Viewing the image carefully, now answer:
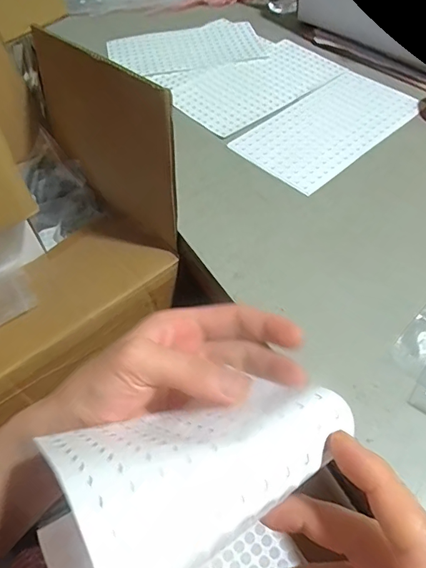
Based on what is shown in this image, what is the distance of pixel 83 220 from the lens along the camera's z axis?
0.595 m

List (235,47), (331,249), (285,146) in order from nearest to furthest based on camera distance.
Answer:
(331,249), (285,146), (235,47)

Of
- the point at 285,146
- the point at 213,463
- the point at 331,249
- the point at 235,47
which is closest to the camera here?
the point at 213,463

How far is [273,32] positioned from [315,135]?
10.21 inches

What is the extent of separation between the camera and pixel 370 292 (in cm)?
40.0

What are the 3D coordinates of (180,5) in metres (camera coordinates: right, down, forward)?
(-0.055, -0.471, 0.756)

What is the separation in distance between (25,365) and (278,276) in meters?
0.253

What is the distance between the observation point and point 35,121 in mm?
624

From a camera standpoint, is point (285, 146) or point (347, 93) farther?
point (347, 93)

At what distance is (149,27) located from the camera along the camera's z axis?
28.35 inches

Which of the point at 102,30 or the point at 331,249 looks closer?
the point at 331,249

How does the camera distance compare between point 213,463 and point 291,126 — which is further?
point 291,126

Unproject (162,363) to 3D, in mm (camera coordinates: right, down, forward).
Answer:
(-28, 44, 245)

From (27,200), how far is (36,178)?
208 mm

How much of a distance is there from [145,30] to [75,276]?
453 millimetres

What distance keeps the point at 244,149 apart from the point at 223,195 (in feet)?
0.262

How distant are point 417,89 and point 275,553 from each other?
0.573 metres

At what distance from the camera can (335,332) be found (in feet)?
1.244

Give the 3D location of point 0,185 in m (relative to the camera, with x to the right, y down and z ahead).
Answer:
(-0.204, -0.095, 0.429)

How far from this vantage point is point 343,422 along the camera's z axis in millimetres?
206

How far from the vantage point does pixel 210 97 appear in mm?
590

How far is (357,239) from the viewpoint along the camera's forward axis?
0.438 meters

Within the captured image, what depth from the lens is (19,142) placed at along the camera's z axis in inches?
24.25
